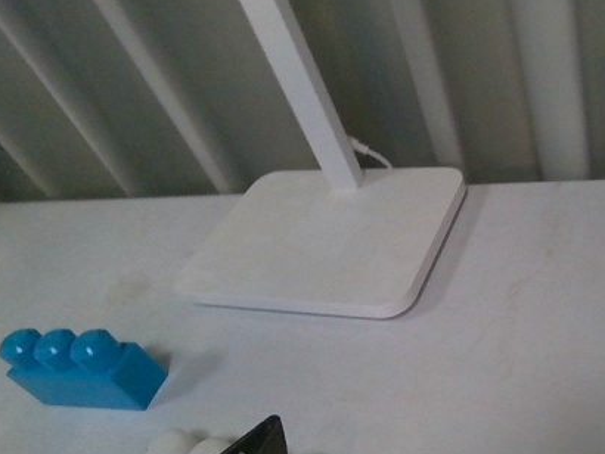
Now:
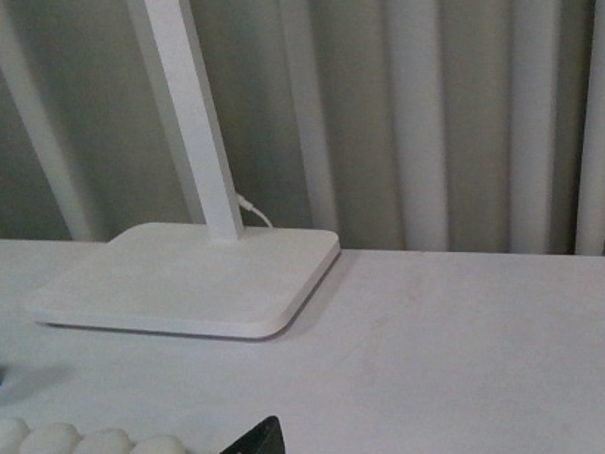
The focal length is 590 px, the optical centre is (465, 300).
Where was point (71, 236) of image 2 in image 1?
[213, 186]
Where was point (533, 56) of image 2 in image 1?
out of view
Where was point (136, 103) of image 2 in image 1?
[239, 47]
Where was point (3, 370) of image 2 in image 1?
[168, 359]
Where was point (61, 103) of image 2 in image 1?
[171, 58]
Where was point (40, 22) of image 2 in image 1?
out of view
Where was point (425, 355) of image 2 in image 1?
[567, 336]
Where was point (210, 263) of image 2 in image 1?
[334, 223]
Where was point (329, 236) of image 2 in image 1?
[452, 175]
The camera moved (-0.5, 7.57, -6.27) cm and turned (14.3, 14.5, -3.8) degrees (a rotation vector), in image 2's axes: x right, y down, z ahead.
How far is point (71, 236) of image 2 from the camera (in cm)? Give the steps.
In image 1: (213, 186)
Lens distortion: small
With the camera's turn undone = (213, 186) rotated by (-14.3, -14.5, 3.8) degrees = (23, 305)
Parallax in y = 305 − 236 = 69 px
Pixels from centre = 305 − 300 = 5 px
Depth = (focal length × move down − pixels from centre × move ahead) ÷ parallax = (590 × 7.57 − 5 × (-6.27)) ÷ 69 = (4466.3 − (-31.35)) ÷ 69 = 4497.65 ÷ 69 = 65.2 cm
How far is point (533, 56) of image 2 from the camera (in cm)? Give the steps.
In image 1: out of view, so can't triangulate
Depth by eye ≈ 48.9 cm
